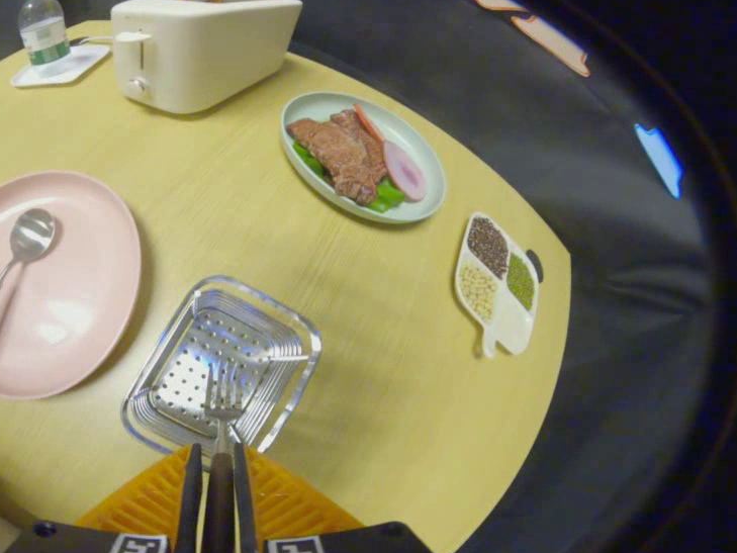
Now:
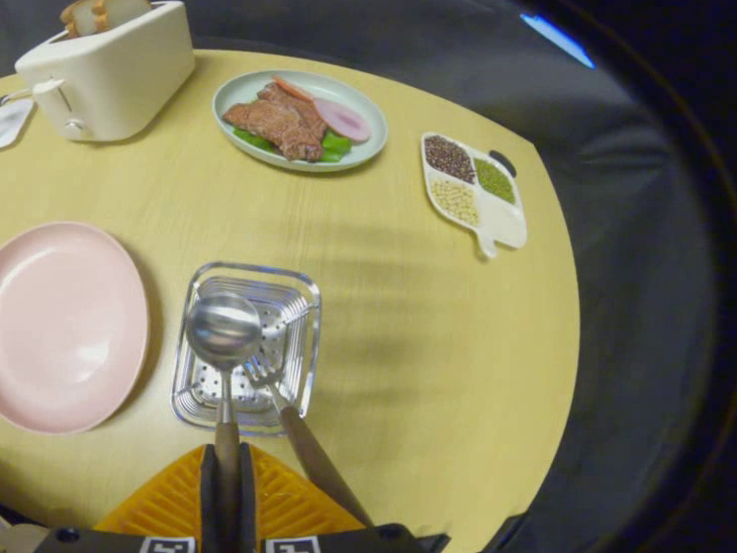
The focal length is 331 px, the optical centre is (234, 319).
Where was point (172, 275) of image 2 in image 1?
[174, 268]
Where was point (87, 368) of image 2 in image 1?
[52, 332]
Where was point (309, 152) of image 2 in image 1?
[362, 193]
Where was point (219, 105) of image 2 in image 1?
[289, 114]
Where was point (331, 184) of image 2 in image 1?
[366, 233]
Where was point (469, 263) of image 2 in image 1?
[465, 355]
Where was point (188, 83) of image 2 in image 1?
[267, 81]
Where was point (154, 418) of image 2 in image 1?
[101, 407]
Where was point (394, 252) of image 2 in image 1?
[399, 318]
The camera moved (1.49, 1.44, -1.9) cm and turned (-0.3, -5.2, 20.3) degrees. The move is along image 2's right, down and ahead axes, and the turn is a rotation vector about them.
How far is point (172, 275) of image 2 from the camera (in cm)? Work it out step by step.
Same point in image 1: (174, 268)
Lens distortion: too large to triangulate
Estimated depth: about 30.1 cm
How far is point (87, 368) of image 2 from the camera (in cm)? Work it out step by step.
Same point in image 1: (52, 332)
Lens distortion: too large to triangulate
Estimated depth: about 27.9 cm
